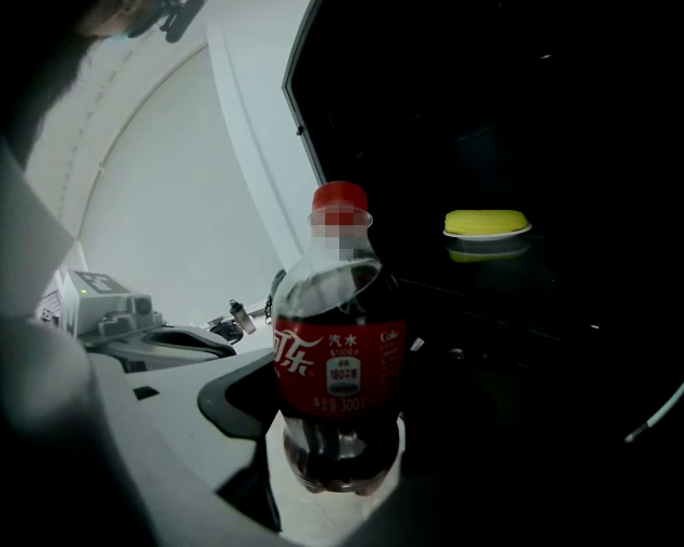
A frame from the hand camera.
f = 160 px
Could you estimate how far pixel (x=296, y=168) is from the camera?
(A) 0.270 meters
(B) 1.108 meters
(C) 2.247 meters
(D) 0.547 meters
(D) 0.547 meters
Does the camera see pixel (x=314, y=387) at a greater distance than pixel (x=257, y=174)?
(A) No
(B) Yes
(A) No
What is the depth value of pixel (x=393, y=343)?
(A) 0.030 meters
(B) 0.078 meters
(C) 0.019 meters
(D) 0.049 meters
(B) 0.078 meters
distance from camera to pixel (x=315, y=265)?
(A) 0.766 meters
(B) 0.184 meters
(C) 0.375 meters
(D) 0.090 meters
(D) 0.090 meters
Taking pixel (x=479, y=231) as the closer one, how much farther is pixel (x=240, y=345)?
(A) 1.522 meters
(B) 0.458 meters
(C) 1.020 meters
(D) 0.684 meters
(D) 0.684 meters
